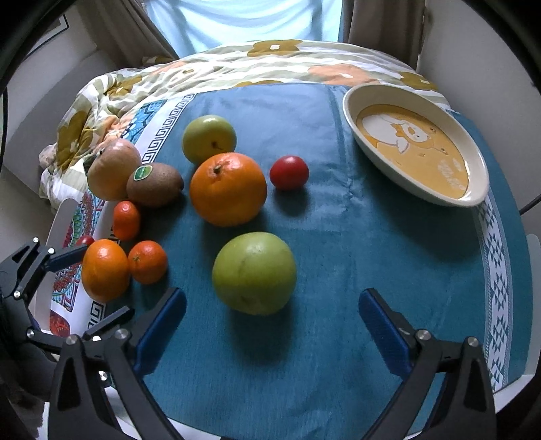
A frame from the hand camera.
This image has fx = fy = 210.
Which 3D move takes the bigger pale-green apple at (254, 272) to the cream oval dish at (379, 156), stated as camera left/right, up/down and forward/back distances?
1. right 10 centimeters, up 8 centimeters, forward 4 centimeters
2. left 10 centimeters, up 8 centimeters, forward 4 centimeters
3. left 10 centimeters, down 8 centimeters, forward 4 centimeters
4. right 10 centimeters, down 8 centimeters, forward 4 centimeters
1. right 10 centimeters, up 8 centimeters, forward 4 centimeters
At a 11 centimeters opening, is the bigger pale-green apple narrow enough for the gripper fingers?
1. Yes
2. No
1. Yes
